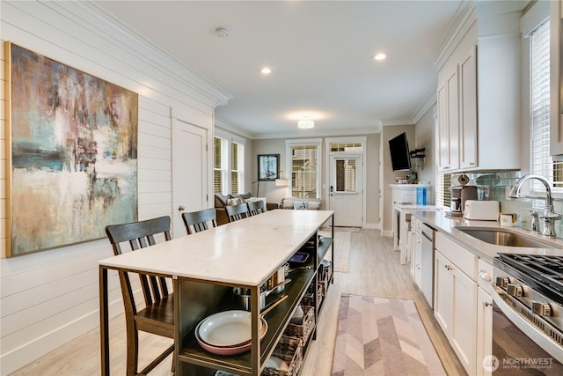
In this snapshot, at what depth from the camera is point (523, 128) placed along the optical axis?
1992mm

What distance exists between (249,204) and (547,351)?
238 centimetres

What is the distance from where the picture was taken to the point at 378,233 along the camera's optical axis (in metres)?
6.38

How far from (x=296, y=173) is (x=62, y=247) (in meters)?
6.20

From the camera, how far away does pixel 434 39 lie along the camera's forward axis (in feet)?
8.54

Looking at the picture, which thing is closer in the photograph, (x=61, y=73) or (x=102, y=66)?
(x=61, y=73)

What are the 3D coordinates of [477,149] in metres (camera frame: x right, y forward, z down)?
(1.58, 2.12, -0.31)

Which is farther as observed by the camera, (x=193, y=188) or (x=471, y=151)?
(x=193, y=188)

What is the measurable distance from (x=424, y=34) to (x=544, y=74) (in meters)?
1.10

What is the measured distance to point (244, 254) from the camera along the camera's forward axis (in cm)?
126

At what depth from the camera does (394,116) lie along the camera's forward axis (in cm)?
571

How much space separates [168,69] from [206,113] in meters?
0.92

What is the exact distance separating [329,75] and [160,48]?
2.05 m

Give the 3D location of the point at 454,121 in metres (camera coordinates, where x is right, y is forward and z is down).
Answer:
(1.69, 2.57, -0.65)

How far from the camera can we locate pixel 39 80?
1817 mm

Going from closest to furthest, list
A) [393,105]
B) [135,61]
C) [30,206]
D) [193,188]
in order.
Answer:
1. [30,206]
2. [135,61]
3. [193,188]
4. [393,105]

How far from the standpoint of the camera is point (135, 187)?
260 centimetres

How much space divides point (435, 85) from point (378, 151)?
3.11m

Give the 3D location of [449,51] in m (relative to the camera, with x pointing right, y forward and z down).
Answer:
(1.67, 2.62, -1.36)

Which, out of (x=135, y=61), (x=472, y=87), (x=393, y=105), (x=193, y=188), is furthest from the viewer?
(x=393, y=105)

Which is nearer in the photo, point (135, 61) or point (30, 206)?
point (30, 206)

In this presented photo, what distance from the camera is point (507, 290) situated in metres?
1.06

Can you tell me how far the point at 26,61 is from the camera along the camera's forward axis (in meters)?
1.75
